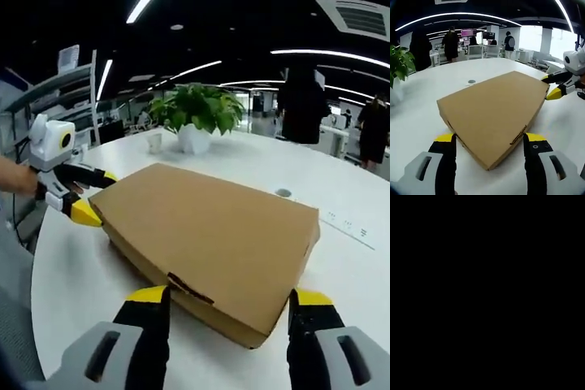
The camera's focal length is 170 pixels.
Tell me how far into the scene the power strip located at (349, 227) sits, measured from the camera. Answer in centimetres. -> Maybe 23.4 cm.
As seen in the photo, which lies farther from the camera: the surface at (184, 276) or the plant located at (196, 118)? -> The plant located at (196, 118), it's more distant.
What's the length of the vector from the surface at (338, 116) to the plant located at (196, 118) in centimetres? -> Just about 530.0 cm.
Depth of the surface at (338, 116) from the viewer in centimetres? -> 328.4 cm from the camera.
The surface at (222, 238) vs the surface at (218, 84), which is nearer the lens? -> The surface at (222, 238).
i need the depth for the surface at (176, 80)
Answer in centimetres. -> Maybe 551.9 cm.
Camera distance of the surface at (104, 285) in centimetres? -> It's about 20.3 cm away.
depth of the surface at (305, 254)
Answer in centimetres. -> The camera is 10.9 cm from the surface at (305, 254).
